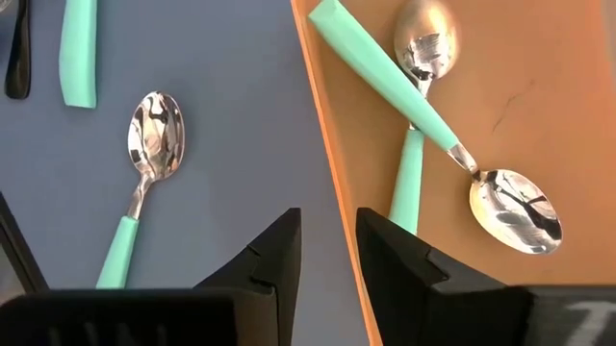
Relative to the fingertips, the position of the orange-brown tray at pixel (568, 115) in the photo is higher.
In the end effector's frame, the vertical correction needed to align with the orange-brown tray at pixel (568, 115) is 2 centimetres up.
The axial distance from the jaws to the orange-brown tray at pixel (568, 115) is 9 centimetres.
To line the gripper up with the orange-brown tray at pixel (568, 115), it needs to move 15 centimetres right.
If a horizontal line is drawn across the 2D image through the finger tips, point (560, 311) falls below it.
